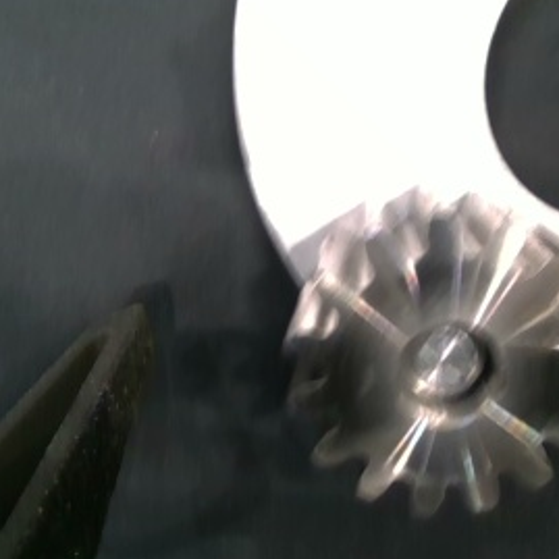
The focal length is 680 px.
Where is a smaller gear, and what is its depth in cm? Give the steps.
Location: (451, 316)
Edges: (404, 482), (501, 210)
Apparent size = sqrt((501 - 404)**2 + (482 - 210)**2) = 289 px
Physical size ~ 4.6 cm
Depth = focal length * physical size / apparent size = 680 * 4.6 / 289 = 10.8 cm
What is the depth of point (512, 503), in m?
0.155
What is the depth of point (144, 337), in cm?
12.1
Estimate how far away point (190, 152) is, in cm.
13.2
